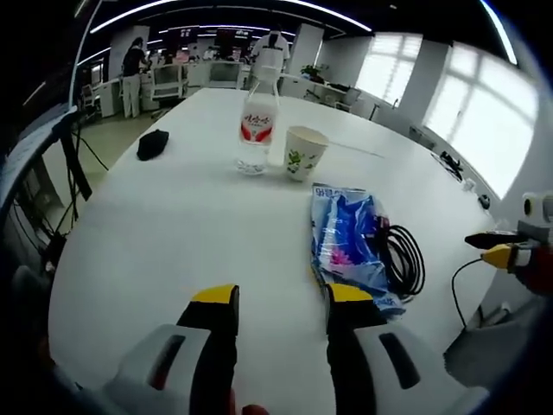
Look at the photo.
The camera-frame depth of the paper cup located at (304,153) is 27.3 centimeters.
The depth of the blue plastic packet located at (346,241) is 21.6 centimeters.
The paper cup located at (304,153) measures 6.0 centimeters across.
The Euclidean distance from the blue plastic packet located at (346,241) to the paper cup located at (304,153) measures 14.6 centimeters.
